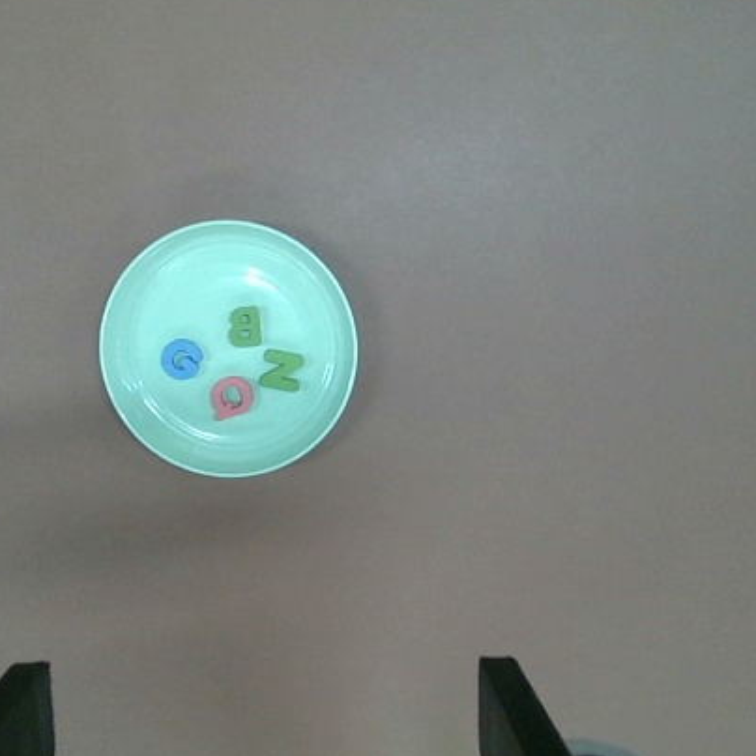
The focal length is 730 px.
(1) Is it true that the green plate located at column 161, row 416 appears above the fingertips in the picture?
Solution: yes
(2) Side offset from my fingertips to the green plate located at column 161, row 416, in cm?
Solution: 10.6 centimeters to the left
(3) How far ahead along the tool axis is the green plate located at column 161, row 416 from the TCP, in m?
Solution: 0.421 meters
